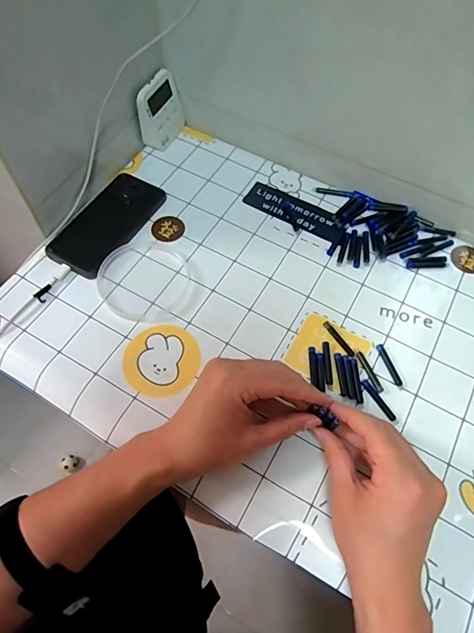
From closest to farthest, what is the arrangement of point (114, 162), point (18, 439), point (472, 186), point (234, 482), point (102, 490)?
point (102, 490) < point (234, 482) < point (472, 186) < point (114, 162) < point (18, 439)

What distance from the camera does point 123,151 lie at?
1.897 feet

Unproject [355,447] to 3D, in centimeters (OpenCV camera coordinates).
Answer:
(10.6, 11.7, 38.4)

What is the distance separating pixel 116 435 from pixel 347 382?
0.765 ft

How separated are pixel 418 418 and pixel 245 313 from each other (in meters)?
0.20

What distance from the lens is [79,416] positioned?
0.42 metres

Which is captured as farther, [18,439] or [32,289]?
[18,439]

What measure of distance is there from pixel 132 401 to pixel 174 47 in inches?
17.28

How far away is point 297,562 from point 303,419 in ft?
0.40

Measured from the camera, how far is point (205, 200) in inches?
22.06

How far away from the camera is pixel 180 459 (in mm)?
343

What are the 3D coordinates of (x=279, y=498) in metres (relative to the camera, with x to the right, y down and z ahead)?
(0.038, 0.163, 0.385)

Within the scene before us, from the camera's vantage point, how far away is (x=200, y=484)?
39.3 cm

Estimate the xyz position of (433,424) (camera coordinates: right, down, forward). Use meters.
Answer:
(0.194, 0.106, 0.422)

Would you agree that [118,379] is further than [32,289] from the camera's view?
No

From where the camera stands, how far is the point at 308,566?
368mm

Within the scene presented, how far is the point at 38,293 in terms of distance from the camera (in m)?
0.47

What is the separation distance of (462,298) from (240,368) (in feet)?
0.98

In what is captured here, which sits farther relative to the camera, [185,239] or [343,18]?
[185,239]

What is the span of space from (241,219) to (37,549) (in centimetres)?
40.4

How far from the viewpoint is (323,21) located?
17.43 inches

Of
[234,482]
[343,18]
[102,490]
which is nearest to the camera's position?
[102,490]

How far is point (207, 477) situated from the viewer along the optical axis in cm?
39.6
